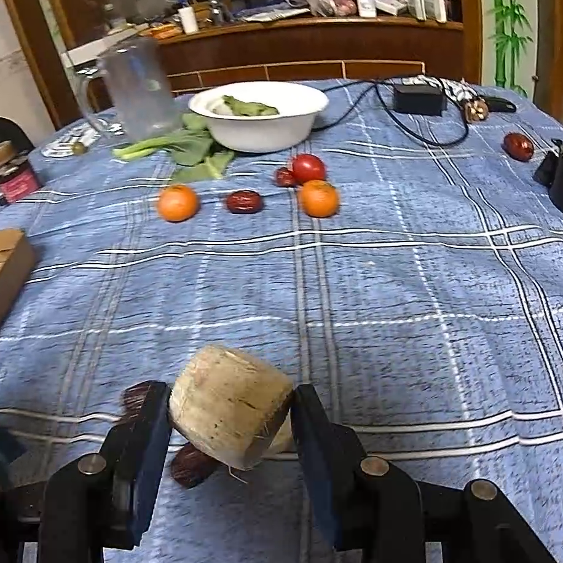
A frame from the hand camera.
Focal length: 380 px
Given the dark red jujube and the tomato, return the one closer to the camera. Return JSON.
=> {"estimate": "dark red jujube"}
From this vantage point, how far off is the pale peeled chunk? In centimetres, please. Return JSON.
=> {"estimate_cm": 9.9}
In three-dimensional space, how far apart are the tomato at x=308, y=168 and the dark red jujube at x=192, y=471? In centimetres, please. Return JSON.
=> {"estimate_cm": 26.4}
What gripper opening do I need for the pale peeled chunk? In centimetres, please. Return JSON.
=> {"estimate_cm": 3.3}
